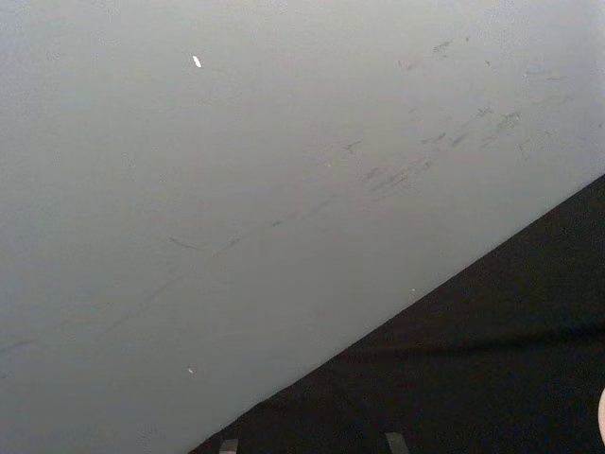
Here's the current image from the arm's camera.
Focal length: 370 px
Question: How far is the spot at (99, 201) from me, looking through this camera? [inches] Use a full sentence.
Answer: From the viewpoint of this photo, the spot at (99, 201) is 13.4 in away.

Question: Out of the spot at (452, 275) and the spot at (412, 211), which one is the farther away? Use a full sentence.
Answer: Comparing how far the spot at (452, 275) and the spot at (412, 211) are from the camera, the farther is the spot at (412, 211).

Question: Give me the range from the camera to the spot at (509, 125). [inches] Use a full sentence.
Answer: The camera is separated from the spot at (509, 125) by 18.6 in.

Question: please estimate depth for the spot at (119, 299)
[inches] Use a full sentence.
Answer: The range from the camera to the spot at (119, 299) is 14.2 in.

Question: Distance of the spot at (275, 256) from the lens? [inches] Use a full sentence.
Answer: The photo places the spot at (275, 256) at a depth of 16.0 in.

